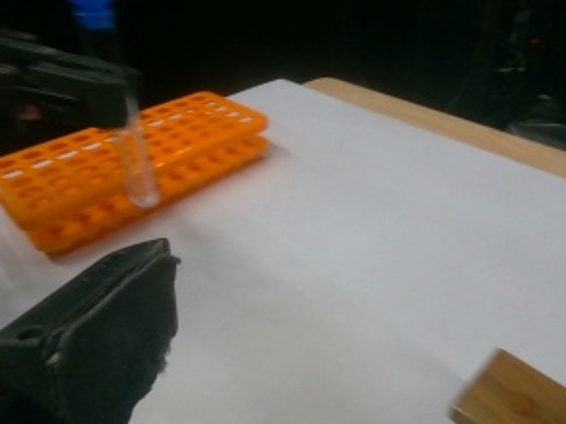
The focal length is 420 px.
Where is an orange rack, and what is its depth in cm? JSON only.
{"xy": [57, 186], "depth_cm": 34.5}
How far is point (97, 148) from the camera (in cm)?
39.8
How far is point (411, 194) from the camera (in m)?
0.41
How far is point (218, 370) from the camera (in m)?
0.26
